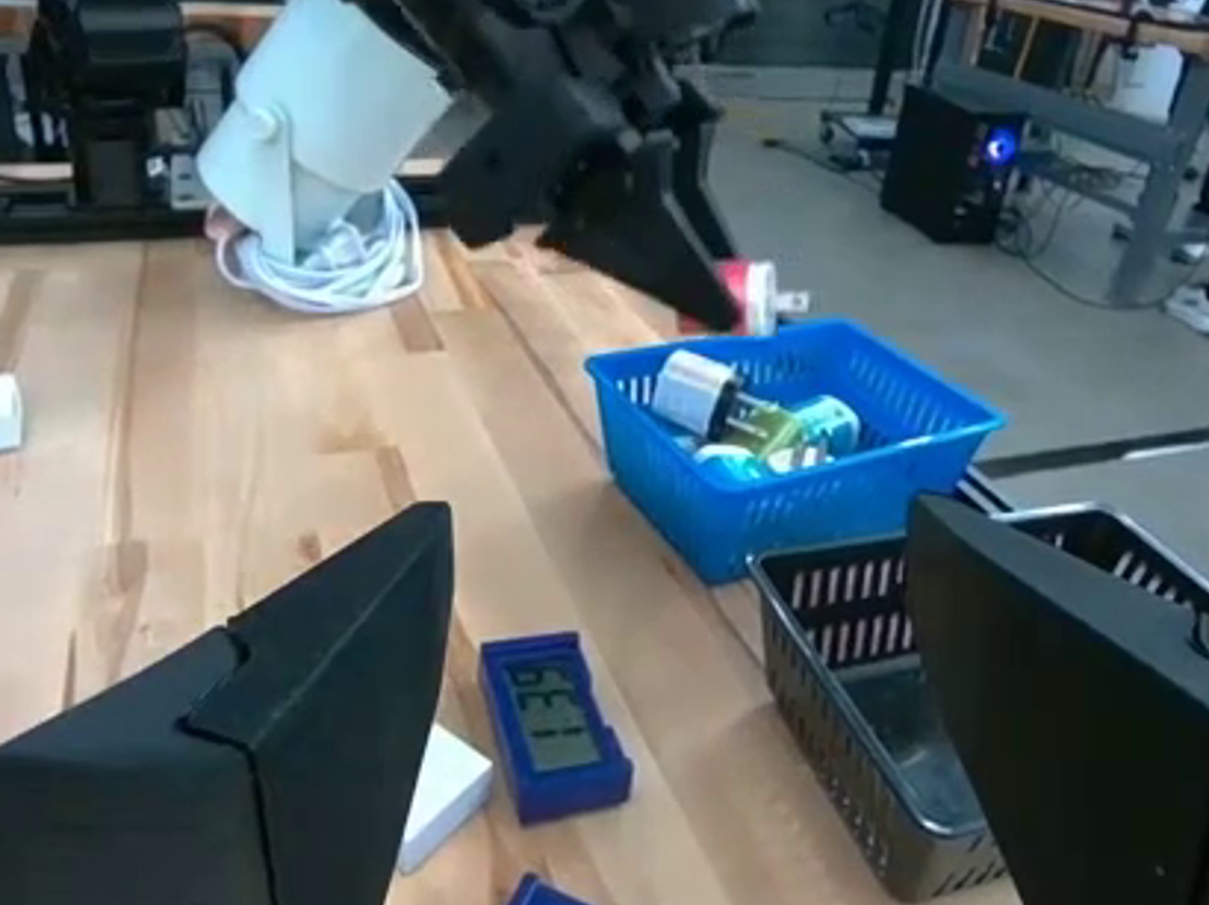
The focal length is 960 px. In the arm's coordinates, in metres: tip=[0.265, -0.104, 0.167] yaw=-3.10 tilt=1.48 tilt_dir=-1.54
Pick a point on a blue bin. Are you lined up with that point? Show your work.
Blue bin: pixel (720, 517)
Spot straight below the gripper: below the image
Gap right in the image ≈ 0.040 m
Gap up in the image ≈ 0.219 m
Image right, in the arm's axes = (cos(yaw), sin(yaw)) = (cos(-3.10), sin(-3.10)) = (-0.999, -0.042)
Image up, in the arm's axes = (-sin(yaw), cos(yaw)) = (0.042, -0.999)
Move = gap right × image right + gap up × image up = 0.040 × (-0.999, -0.042) + 0.219 × (0.042, -0.999) = (-0.031, -0.220) m
Goal = tip + move = (0.265, -0.104) + (-0.031, -0.220) = (0.234, -0.324) m
Length of the move = √((-0.031)² + (-0.220)²) = 0.222 m
Lined up (within 0.02 m)? 0.222 ≥ 0.02, so no
